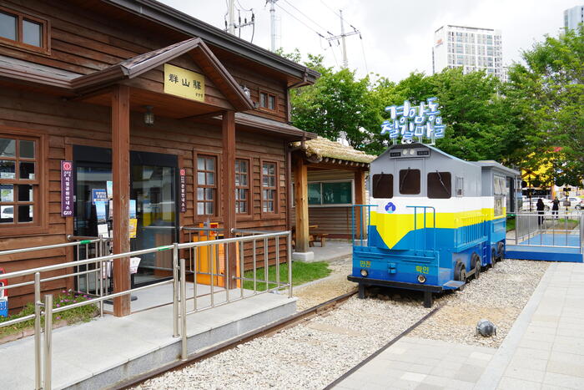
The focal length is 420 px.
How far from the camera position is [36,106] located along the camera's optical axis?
573 centimetres

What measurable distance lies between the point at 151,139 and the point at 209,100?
165 centimetres

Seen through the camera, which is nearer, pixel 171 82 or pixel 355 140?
pixel 171 82

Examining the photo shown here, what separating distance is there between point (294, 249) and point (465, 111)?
46.8 feet

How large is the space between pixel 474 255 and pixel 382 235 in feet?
9.27

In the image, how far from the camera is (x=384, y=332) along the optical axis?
568 cm

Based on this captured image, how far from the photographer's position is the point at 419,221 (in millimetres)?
7207

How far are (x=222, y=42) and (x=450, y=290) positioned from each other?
21.7 feet

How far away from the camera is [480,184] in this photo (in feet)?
29.8

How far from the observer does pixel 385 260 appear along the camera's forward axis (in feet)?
23.8

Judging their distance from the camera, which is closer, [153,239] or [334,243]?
[153,239]

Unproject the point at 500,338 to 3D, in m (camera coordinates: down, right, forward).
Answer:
(1.81, 2.62, 5.30)

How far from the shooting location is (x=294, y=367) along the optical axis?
4.43m

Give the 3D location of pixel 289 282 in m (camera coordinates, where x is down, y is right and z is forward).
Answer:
(1.29, -0.04, 6.18)

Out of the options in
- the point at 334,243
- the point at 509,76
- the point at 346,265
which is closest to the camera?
the point at 346,265

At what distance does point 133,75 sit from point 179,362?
3.27m

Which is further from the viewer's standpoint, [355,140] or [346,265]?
[355,140]

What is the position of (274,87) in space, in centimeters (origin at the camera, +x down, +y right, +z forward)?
(-274, -46, 1070)

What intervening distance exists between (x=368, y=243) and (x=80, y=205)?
487cm

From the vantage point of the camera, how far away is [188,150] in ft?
26.5

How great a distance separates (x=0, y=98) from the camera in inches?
211

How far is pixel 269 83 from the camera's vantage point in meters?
10.5

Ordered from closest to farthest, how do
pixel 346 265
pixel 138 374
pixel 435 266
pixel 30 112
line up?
pixel 138 374 → pixel 30 112 → pixel 435 266 → pixel 346 265
